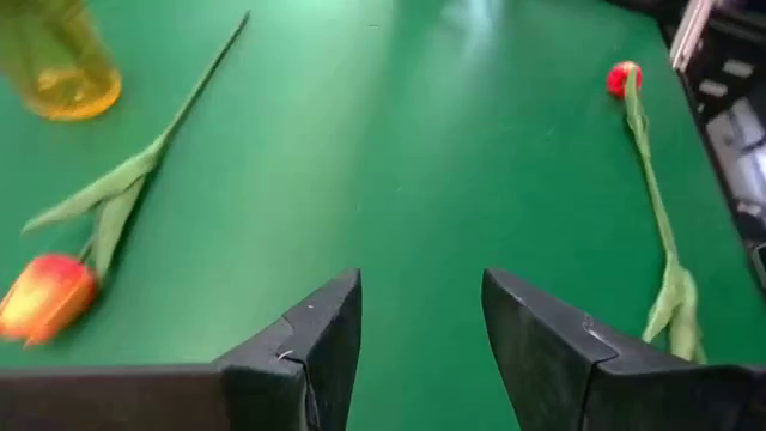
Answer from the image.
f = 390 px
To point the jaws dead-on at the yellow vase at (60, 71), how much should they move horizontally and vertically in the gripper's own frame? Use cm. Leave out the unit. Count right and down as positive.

[-22.8, -6.1]

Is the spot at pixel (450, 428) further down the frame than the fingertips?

yes

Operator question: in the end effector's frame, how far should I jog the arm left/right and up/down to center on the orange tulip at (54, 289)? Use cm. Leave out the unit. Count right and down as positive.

[-19.0, 5.1]

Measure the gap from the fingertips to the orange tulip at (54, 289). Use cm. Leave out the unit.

21.4

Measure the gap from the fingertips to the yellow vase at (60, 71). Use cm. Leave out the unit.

29.5

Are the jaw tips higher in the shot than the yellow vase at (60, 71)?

no

